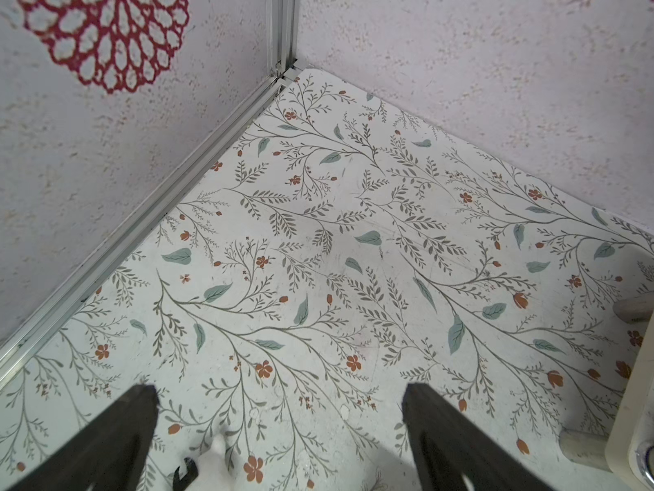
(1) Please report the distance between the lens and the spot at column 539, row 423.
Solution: approximately 29.0 centimeters
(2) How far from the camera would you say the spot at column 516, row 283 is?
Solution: approximately 34.4 centimeters
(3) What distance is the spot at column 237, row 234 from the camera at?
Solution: approximately 31.0 centimeters
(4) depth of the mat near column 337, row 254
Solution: approximately 32.1 centimeters
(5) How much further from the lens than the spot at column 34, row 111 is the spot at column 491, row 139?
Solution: approximately 23.0 centimeters
